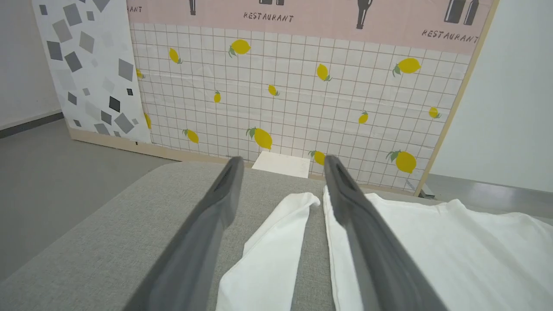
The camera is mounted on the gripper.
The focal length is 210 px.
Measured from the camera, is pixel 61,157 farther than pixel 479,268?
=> Yes
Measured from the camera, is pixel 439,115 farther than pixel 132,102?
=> No
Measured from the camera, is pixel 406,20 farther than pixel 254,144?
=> No
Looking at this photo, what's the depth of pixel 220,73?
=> 840 millimetres from the camera.
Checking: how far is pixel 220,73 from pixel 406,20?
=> 668 millimetres
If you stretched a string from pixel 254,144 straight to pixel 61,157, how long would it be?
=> Around 1022 millimetres, point to point.
